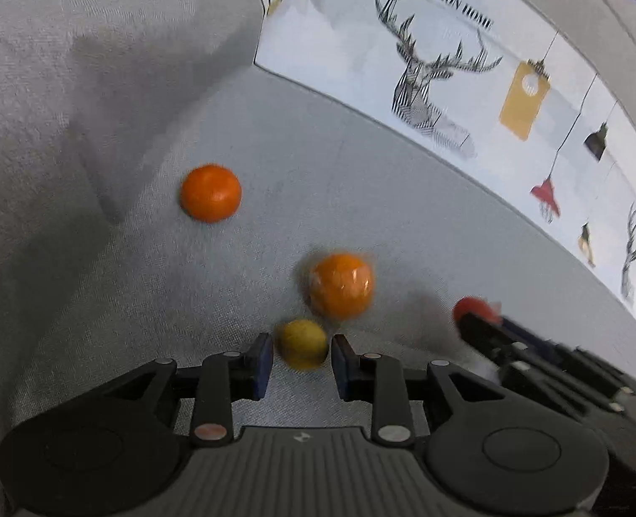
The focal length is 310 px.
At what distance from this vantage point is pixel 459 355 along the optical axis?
21.9cm

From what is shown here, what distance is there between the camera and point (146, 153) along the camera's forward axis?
0.535ft

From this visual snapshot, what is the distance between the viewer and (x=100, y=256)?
14.9 centimetres

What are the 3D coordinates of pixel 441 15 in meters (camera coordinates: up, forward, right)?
(0.314, 0.290, 0.162)

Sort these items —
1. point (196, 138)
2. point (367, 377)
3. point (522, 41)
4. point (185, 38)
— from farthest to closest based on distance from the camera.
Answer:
point (522, 41) > point (196, 138) > point (185, 38) > point (367, 377)

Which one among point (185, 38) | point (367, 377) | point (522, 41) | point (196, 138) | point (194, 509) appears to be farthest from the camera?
point (522, 41)

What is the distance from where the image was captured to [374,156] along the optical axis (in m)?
0.272

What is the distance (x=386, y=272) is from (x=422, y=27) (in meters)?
0.329

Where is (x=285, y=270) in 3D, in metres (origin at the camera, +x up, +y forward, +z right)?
(-0.007, 0.196, -0.020)

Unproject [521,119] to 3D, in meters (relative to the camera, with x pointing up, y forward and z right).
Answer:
(0.198, 0.344, 0.292)

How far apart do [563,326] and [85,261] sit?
468mm

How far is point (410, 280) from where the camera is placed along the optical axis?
230 mm

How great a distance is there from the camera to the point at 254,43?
0.221m

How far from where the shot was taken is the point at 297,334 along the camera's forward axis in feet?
0.528

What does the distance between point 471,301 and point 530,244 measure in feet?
0.730

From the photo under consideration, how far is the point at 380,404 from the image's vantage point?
0.234 ft

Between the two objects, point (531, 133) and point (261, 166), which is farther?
point (531, 133)

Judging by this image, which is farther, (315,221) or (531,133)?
(531,133)

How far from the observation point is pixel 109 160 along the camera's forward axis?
11.9cm

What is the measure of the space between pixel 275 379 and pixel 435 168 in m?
0.260

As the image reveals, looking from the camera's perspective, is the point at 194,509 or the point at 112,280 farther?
the point at 112,280

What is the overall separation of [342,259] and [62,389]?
17.7cm

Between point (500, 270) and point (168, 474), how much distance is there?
31.9 centimetres
